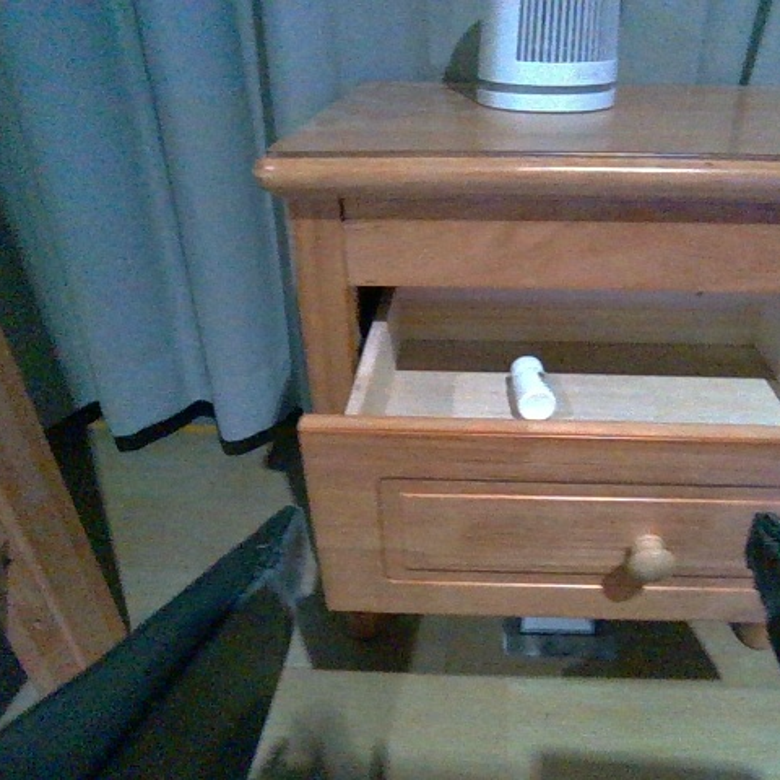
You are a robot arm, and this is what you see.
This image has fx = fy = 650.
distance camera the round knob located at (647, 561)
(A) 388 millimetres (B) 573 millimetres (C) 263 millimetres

A

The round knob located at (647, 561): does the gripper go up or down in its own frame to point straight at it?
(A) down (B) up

A

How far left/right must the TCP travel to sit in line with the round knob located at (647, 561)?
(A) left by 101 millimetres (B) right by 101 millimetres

B

